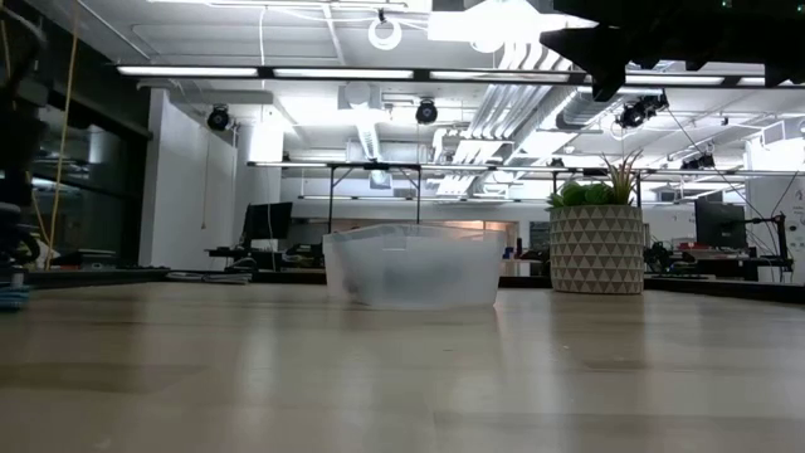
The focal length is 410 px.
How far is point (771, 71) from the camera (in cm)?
36.6
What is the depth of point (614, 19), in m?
0.336
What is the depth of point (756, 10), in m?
0.335
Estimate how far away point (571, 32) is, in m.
0.395
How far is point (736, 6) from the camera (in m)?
0.336
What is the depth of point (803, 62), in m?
0.340
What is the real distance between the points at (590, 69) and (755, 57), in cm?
13.1
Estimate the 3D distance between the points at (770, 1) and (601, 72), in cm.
13.0
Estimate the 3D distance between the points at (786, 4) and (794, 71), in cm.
5.4
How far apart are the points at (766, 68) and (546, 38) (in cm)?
19.7
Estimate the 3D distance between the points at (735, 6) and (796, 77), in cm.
11.6
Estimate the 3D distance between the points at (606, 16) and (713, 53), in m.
0.107
